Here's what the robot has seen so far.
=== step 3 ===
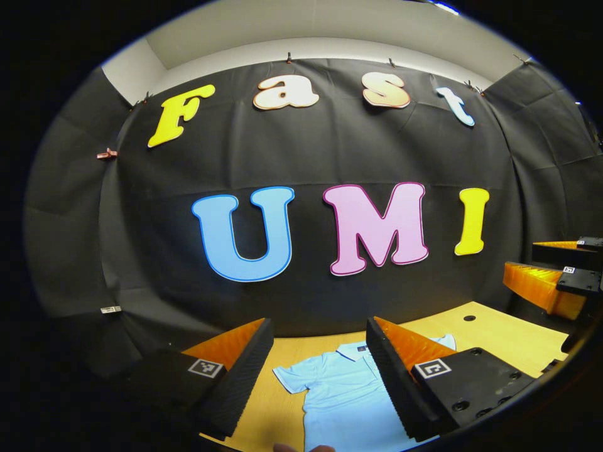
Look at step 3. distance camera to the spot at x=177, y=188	59.6 centimeters.
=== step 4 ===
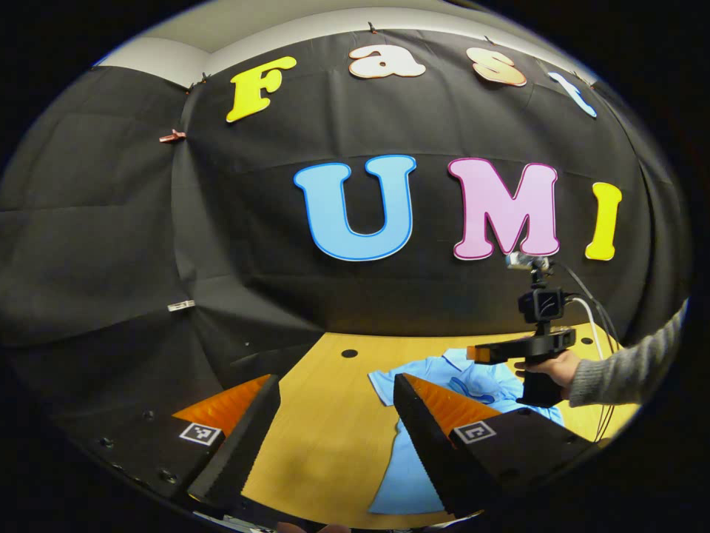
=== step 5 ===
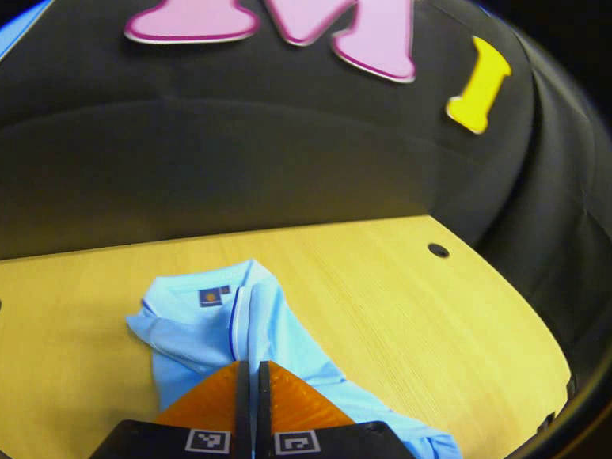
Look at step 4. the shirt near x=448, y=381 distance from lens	52.6 centimeters.
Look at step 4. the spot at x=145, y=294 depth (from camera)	49.0 centimeters.
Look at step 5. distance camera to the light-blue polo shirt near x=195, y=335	22.0 centimeters.
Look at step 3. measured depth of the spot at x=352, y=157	59.3 centimeters.
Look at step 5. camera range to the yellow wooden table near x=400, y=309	33.4 centimeters.
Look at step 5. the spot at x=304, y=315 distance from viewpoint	30.0 centimeters.
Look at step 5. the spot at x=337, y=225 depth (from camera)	49.7 centimeters.
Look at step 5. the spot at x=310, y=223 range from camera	45.0 centimeters.
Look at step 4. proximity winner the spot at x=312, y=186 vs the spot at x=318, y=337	The spot at x=312, y=186.
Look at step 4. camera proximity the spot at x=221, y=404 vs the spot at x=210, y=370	The spot at x=221, y=404.
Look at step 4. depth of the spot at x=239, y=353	74.8 centimeters.
